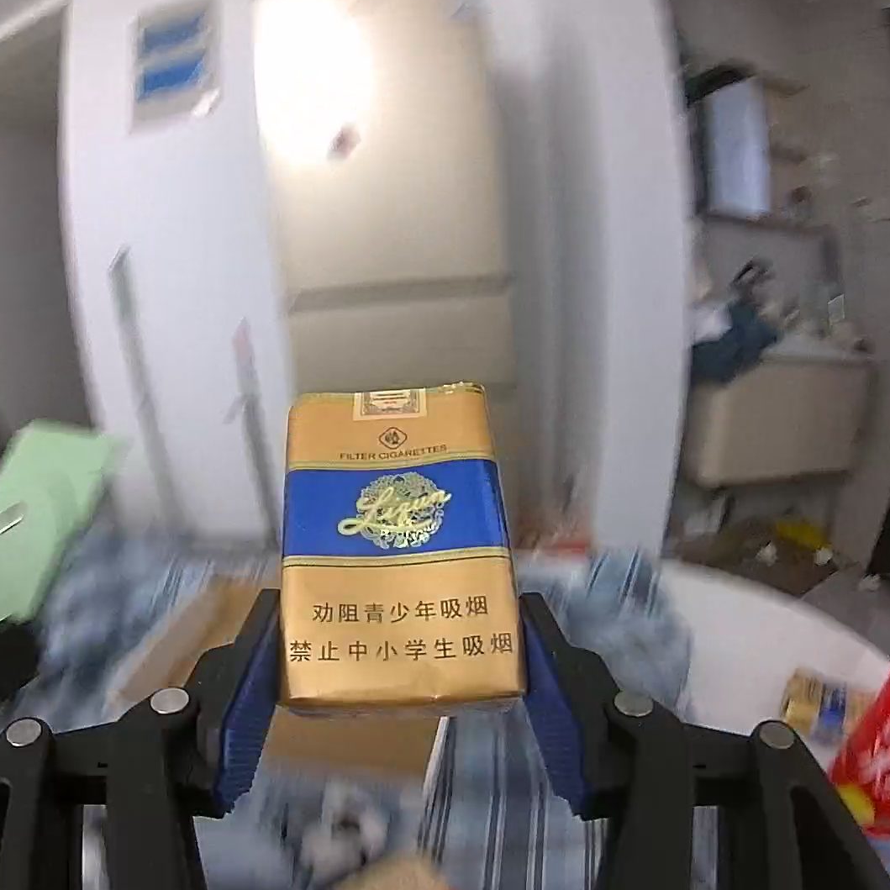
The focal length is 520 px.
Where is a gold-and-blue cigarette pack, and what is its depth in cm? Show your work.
Location: (397, 548)
Edges: (281, 556), (510, 545)
Apparent size = sqrt((510 - 281)**2 + (556 - 545)**2) = 229 px
Physical size ~ 5.0 cm
Depth = focal length * physical size / apparent size = 520 * 5.0 / 229 = 11.4 cm
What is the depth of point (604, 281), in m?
1.154
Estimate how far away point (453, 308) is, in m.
1.101
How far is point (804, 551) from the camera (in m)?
1.548
